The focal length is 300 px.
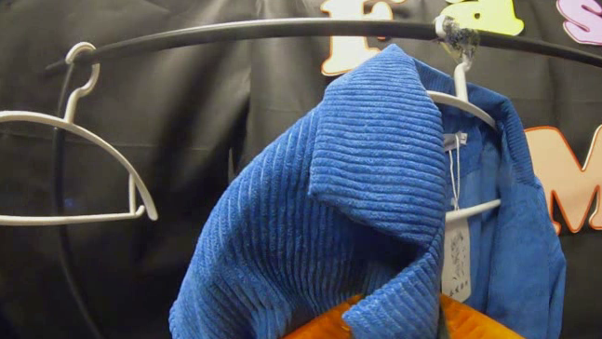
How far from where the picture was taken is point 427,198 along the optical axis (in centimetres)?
9.7

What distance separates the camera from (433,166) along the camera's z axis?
0.330 ft

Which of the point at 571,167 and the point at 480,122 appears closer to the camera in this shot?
the point at 480,122

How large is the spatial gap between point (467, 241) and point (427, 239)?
15.6 cm

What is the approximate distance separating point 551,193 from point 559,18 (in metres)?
0.568

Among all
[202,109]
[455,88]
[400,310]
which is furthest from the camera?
[202,109]

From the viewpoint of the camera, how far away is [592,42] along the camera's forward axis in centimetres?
42.6

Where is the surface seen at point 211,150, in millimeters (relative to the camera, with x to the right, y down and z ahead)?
(-228, -50, 724)

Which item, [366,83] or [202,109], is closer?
[366,83]

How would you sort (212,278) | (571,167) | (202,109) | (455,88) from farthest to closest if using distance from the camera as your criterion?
(202,109) → (571,167) → (455,88) → (212,278)

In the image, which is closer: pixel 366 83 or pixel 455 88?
pixel 366 83

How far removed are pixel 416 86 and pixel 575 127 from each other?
2.106ft

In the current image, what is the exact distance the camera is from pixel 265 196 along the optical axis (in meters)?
0.111

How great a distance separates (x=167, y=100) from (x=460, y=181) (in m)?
0.618

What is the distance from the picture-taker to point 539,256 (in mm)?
204

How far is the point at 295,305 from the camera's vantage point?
0.388ft

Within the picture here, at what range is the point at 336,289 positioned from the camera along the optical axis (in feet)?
0.400

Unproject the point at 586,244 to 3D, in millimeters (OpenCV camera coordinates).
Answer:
(600, 209, 406)

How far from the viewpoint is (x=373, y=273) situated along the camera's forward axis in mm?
118

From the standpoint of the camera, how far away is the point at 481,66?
562 millimetres

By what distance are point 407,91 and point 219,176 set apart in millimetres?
690

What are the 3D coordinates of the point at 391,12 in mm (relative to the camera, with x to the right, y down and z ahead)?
(217, -493, 688)

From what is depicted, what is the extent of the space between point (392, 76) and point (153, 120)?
59.1 cm
